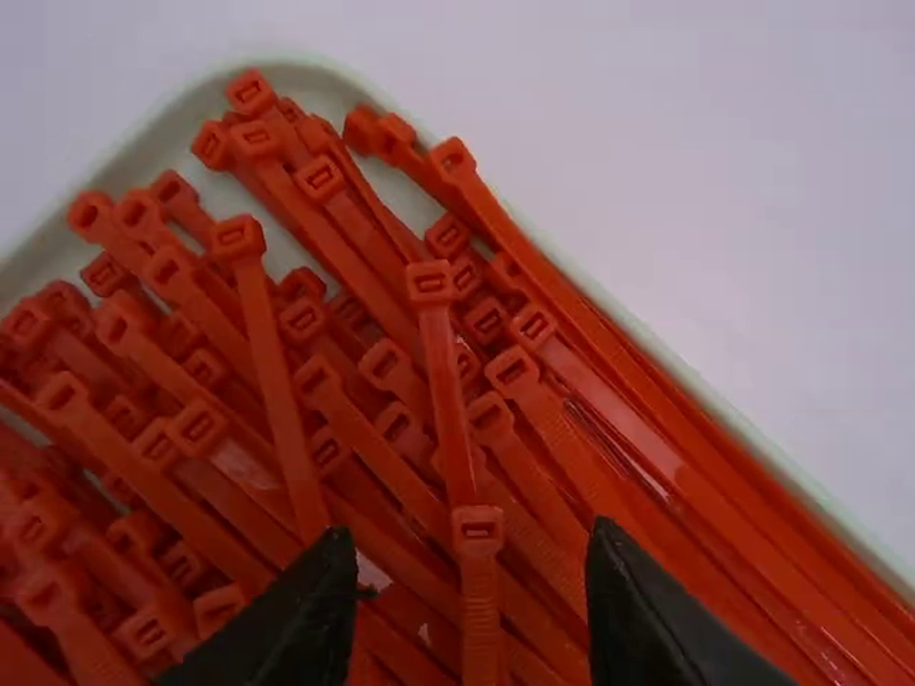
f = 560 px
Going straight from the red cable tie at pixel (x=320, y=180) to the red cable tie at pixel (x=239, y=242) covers 0.02 m.
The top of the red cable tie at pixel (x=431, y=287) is 0.03 m above the work surface.
